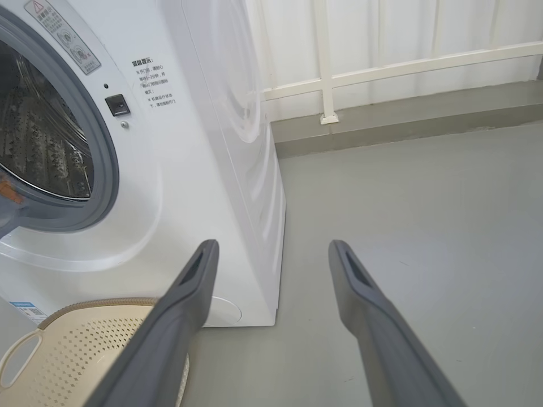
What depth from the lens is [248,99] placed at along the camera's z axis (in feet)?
1.562

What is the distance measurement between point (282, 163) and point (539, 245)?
785 mm

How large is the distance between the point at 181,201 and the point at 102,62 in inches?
6.85

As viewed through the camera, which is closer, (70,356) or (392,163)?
(70,356)

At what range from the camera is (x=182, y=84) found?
26.8 cm

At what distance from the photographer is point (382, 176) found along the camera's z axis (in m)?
0.882

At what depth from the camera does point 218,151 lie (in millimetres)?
328

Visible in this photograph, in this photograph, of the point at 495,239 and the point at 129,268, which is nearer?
the point at 129,268

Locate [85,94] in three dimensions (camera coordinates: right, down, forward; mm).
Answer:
(-208, -122, 297)

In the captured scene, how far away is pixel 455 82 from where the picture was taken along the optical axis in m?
1.087

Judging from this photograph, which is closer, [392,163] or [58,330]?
[58,330]

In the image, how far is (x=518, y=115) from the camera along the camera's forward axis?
949 mm

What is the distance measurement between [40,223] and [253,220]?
347 millimetres

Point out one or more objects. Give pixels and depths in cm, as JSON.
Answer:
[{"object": "white railing", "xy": [412, 66], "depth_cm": 97.8}, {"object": "blue label", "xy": [30, 311], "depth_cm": 57.4}, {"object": "basket", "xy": [72, 356], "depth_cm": 52.1}]

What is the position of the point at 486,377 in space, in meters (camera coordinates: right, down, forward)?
(0.312, 0.253, 0.393)

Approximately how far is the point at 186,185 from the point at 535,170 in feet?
3.019

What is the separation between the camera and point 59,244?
454mm

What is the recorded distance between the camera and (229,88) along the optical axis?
0.384m
